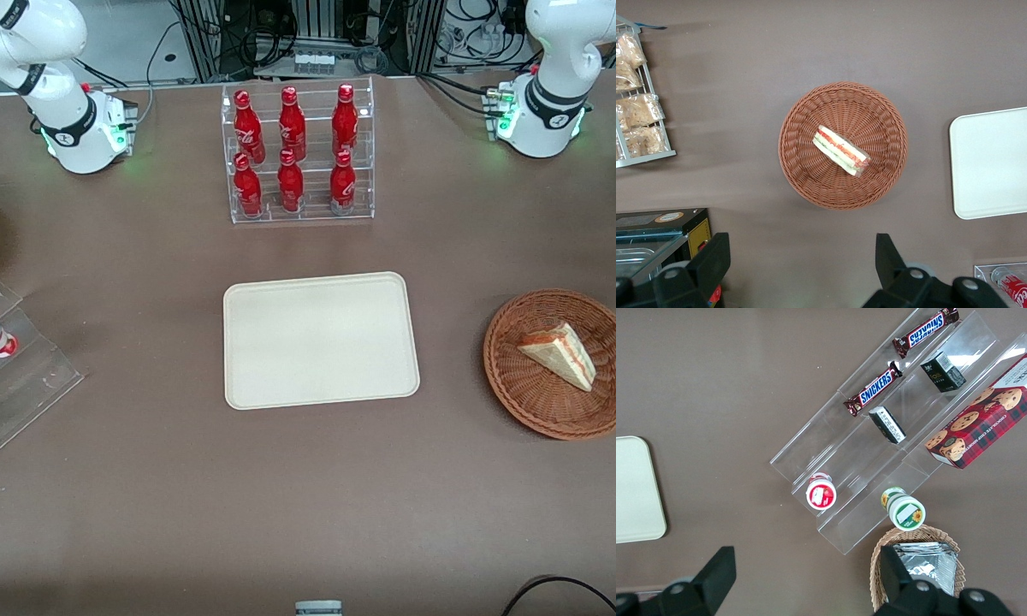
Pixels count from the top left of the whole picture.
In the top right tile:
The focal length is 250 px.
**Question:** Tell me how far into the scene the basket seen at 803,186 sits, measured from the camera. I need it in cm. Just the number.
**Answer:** 59.9

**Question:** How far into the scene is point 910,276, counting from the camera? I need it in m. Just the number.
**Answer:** 0.102

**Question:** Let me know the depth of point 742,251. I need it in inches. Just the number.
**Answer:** 26.5

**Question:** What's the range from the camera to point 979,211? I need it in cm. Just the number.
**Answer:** 63.9

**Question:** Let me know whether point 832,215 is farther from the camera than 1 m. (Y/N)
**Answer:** N

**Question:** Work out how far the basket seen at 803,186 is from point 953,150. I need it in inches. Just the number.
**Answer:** 15.0

